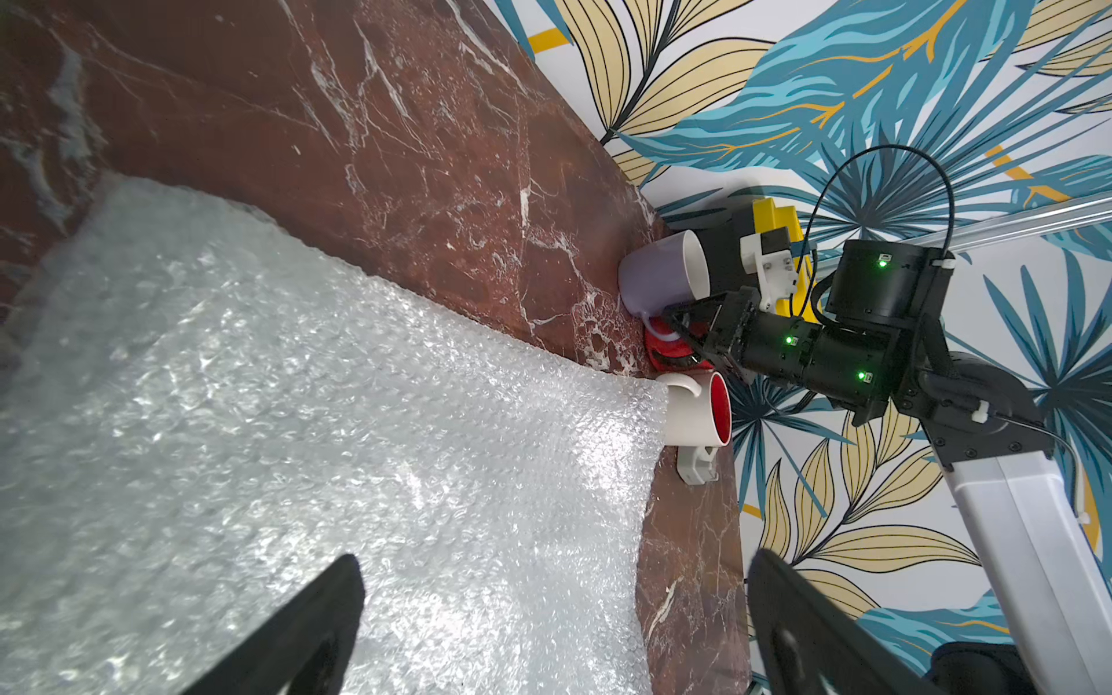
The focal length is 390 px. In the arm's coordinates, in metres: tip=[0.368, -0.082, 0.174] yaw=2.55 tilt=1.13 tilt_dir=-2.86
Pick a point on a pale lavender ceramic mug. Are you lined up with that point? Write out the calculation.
Pale lavender ceramic mug: at (659, 274)
Going straight down, the gripper lands at: (304, 522)
Offset right in the picture: about 0.313 m
Offset up in the picture: about 0.222 m
Picture right, in the arm's axes = (cos(yaw), sin(yaw)) = (cos(2.55), sin(2.55)) = (-0.830, 0.558)
Picture up, in the arm's axes = (-sin(yaw), cos(yaw)) = (-0.558, -0.830)
Move = offset right * picture right + offset up * picture up = 0.313 * (-0.830, 0.558) + 0.222 * (-0.558, -0.830) = (-0.384, -0.010) m
Target = tip + move = (0.368, -0.082) + (-0.384, -0.010) = (-0.016, -0.092) m
Length of the move = sqrt((-0.384)^2 + (-0.010)^2) = 0.384 m
Lined up (within 0.02 m)? 0.384 >= 0.02, so no
